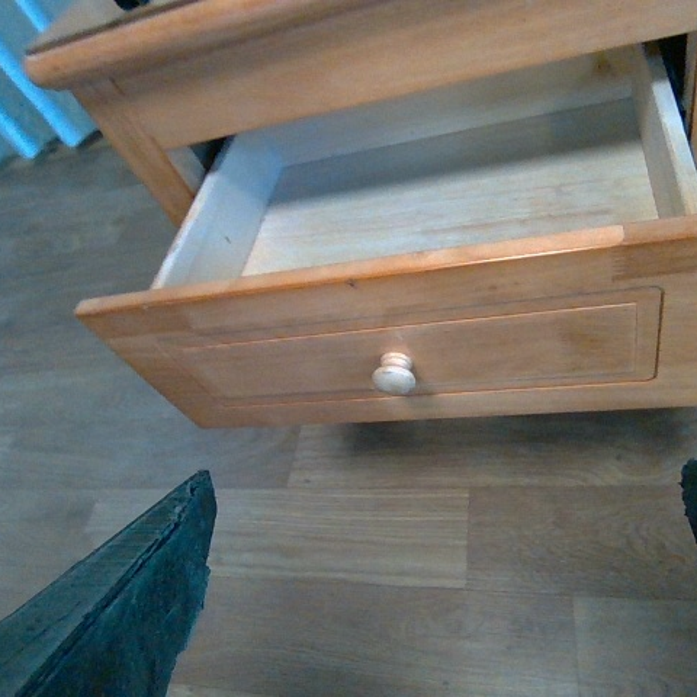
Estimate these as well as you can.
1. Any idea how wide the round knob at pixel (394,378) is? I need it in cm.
Width-wise, the round knob at pixel (394,378) comes in at 2.2 cm.
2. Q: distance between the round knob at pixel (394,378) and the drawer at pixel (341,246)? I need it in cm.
The straight-line distance between the round knob at pixel (394,378) and the drawer at pixel (341,246) is 19.0 cm.
